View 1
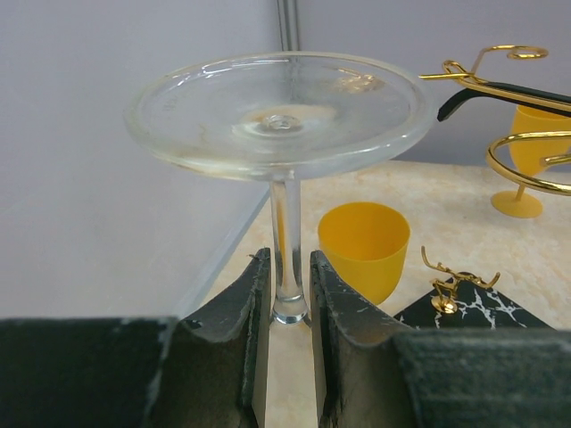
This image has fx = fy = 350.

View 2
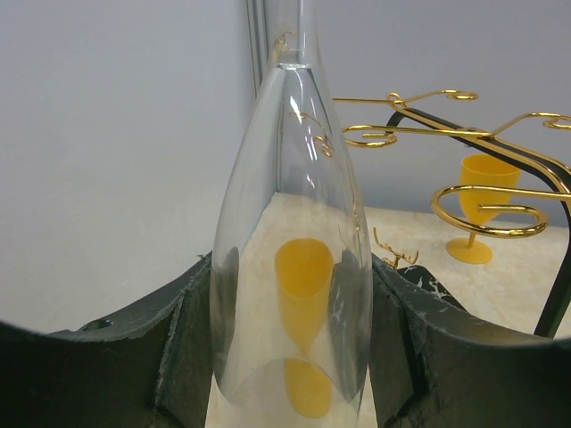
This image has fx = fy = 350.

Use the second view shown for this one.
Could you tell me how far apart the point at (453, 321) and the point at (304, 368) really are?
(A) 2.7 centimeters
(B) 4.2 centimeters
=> (B)
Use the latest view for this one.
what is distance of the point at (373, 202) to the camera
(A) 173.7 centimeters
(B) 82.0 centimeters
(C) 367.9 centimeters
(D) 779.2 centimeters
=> (B)
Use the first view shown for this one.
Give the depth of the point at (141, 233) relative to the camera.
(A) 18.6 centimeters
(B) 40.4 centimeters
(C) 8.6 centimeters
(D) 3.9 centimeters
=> (B)
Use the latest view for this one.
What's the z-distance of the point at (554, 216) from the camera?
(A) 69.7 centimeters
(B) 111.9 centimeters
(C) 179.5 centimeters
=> (A)
